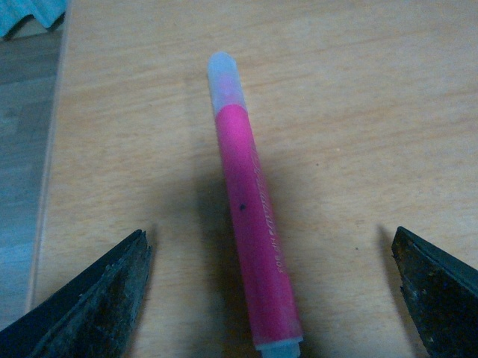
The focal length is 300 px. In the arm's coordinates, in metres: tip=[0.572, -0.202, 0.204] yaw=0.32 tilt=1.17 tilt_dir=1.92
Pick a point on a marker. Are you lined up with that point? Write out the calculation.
Marker: at (274, 322)
Spot straight below the gripper: (268, 240)
Offset right in the image ≈ 0.001 m
Offset up in the image ≈ -0.026 m
Image right, in the arm's axes = (cos(yaw), sin(yaw)) = (cos(0.32), sin(0.32)) = (0.949, 0.315)
Image up, in the arm's axes = (-sin(yaw), cos(yaw)) = (-0.315, 0.949)
Move = offset right × image right + offset up × image up = 0.001 × (0.949, 0.315) + (-0.026) × (-0.315, 0.949) = (0.009, -0.024) m
Target = tip + move = (0.572, -0.202) + (0.009, -0.024) = (0.581, -0.226) m
Length of the move = √(0.009² + (-0.024)²) = 0.026 m
Lined up (within 0.02 m)? 0.026 ≥ 0.02, so no
